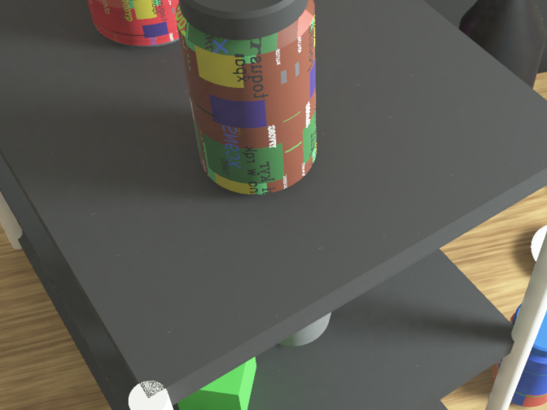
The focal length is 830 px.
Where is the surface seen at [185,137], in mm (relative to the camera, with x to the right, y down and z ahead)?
(-50, -38, 468)

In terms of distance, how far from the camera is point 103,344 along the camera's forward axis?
632 millimetres

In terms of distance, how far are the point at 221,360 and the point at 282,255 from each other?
0.205 feet

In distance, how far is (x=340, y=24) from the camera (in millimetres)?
523

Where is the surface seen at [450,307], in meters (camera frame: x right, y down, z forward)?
(0.137, 0.079, 0.637)

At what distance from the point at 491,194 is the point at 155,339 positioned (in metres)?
0.188

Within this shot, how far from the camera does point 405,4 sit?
0.533m

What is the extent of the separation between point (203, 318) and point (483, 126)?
0.632 ft

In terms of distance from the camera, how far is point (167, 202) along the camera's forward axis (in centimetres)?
43.9

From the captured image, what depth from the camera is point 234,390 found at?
0.553 metres

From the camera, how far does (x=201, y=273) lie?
16.10 inches

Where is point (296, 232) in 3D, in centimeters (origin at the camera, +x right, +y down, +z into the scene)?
(1.2, 1.4, 42.2)

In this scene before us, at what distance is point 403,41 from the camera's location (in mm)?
510

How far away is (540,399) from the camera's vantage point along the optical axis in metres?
0.810

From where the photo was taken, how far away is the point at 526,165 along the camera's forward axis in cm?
44.3
